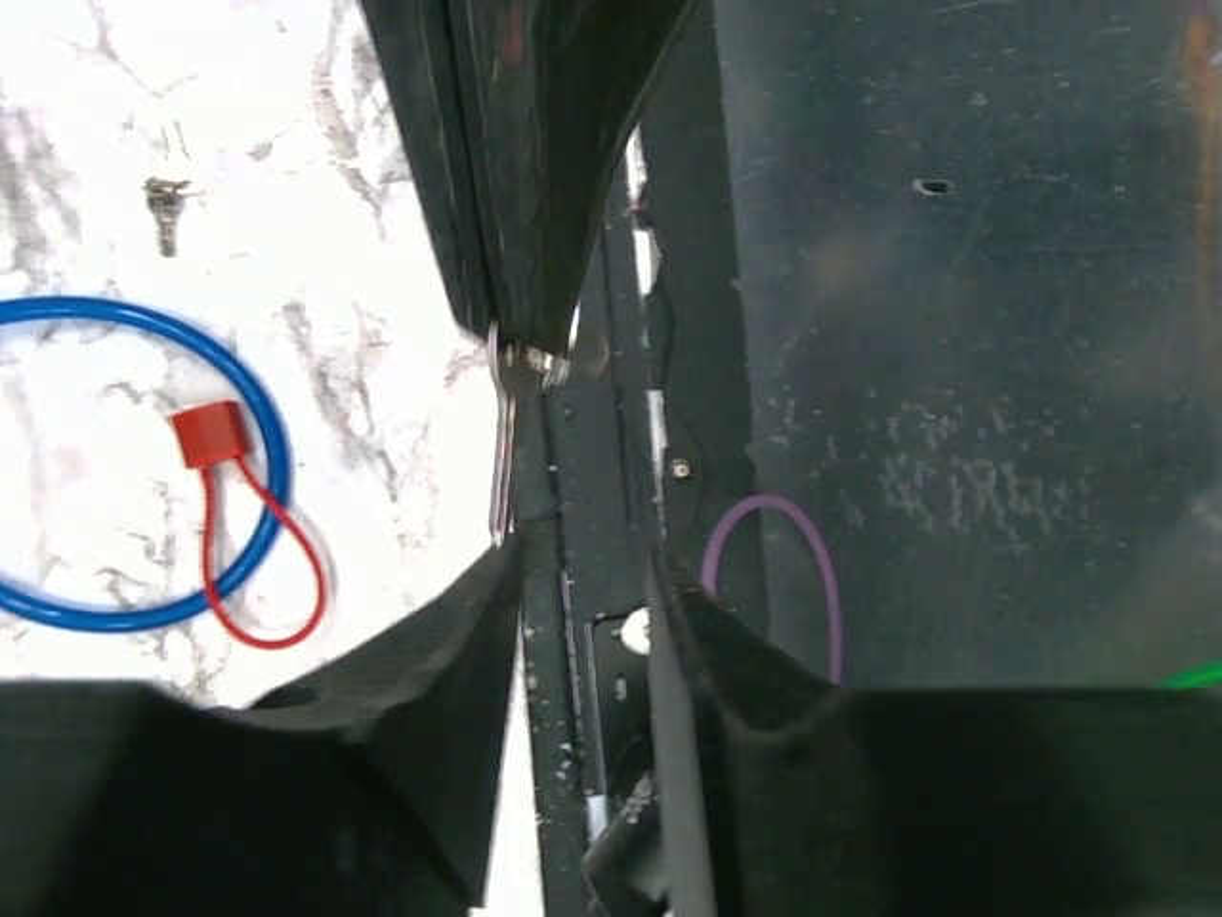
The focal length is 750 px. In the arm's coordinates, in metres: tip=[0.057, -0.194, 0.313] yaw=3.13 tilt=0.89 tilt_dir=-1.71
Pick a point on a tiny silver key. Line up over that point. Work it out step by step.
Tiny silver key: at (516, 373)
Where the gripper would land: (532, 502)
Offset right in the picture ≈ -0.014 m
Offset up in the picture ≈ 0.031 m
Picture right, in the arm's axes = (cos(yaw), sin(yaw)) = (cos(3.13), sin(3.13)) = (-1.000, 0.012)
Picture up, in the arm's axes = (-sin(yaw), cos(yaw)) = (-0.012, -1.000)
Move = offset right × picture right + offset up × picture up = -0.014 × (-1.000, 0.012) + 0.031 × (-0.012, -1.000) = (0.014, -0.031) m
Goal = tip + move = (0.057, -0.194) + (0.014, -0.031) = (0.071, -0.225) m
Length of the move = √(0.014² + (-0.031)²) = 0.034 m
Already lined up (within 0.02 m)? 0.034 ≥ 0.02, so no
